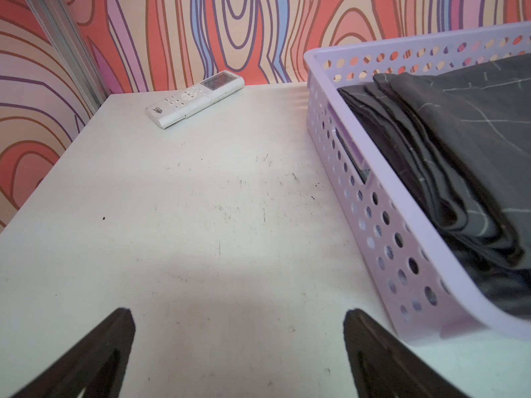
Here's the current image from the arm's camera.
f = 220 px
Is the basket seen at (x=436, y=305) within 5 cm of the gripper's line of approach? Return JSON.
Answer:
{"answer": false}
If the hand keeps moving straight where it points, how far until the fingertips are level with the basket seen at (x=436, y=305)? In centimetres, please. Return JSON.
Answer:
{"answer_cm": 1.1}
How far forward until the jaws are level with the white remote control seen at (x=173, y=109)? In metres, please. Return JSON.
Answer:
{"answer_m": 0.281}
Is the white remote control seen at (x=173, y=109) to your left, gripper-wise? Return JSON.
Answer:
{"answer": true}
